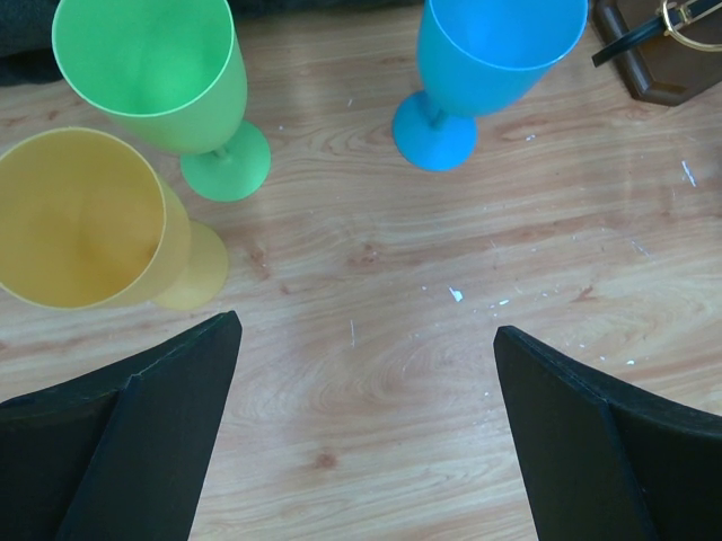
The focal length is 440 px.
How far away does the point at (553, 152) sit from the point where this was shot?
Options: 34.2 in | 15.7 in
15.7 in
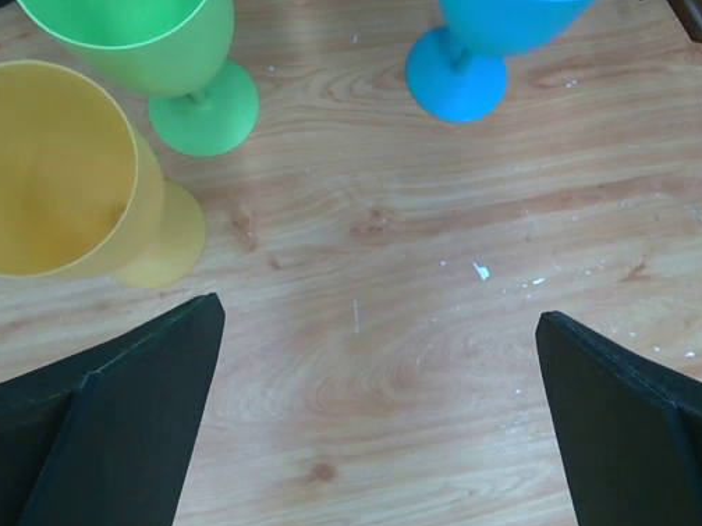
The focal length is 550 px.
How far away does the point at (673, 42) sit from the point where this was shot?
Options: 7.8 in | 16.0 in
16.0 in
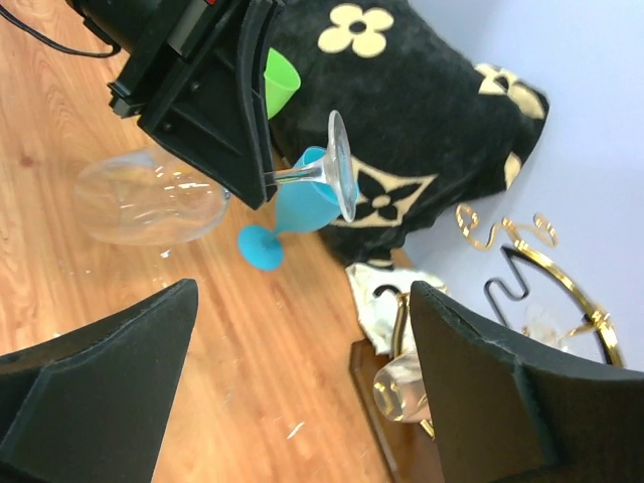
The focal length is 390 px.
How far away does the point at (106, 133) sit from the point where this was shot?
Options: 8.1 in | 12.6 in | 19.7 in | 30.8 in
19.7 in
